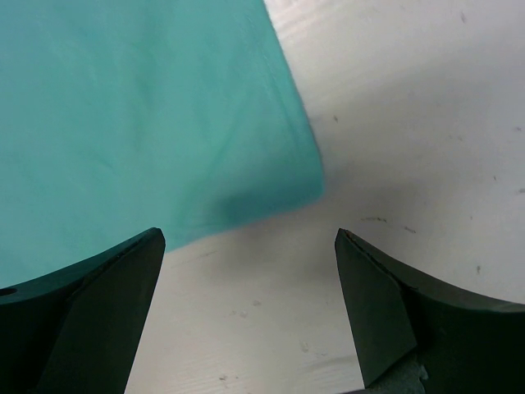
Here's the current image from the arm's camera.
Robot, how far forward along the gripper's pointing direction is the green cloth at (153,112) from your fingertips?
3.0 inches
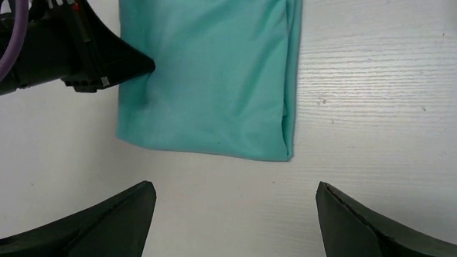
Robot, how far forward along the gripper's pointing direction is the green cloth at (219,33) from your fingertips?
10.0 inches
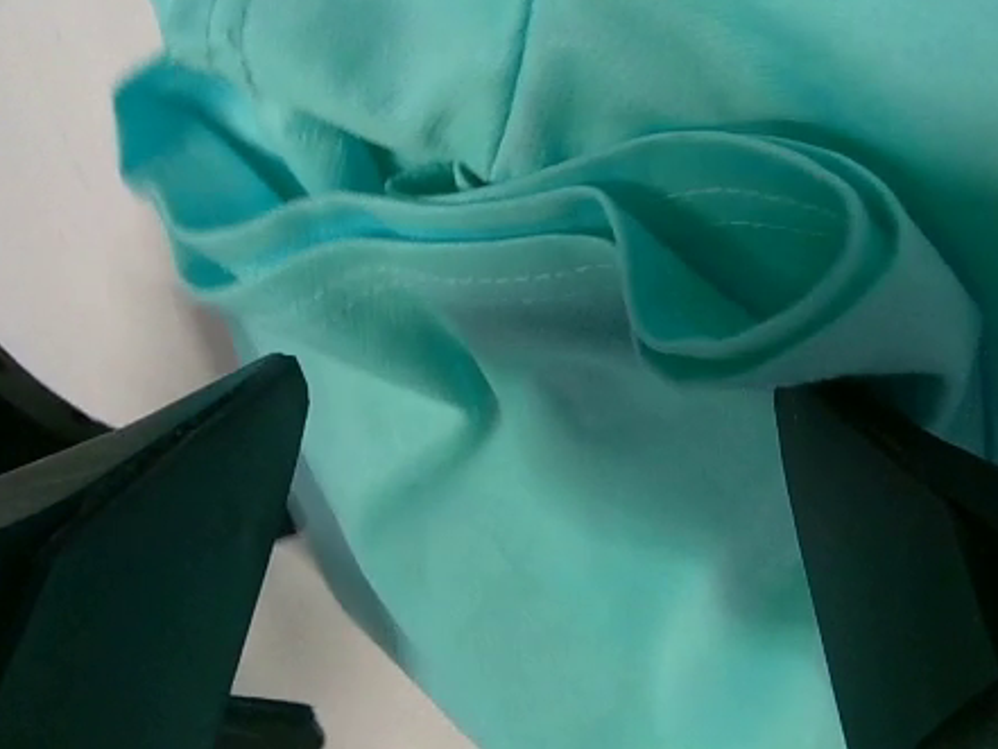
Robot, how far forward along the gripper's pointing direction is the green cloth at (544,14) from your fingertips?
1.7 inches
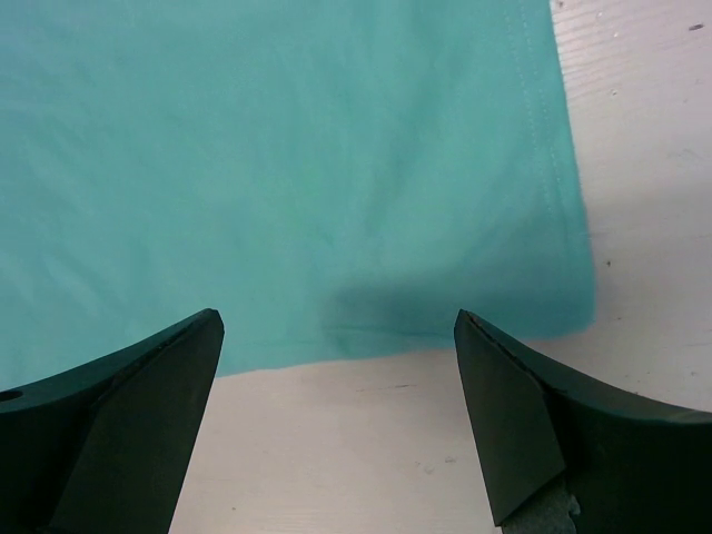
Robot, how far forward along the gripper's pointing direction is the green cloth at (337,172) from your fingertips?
4.0 inches
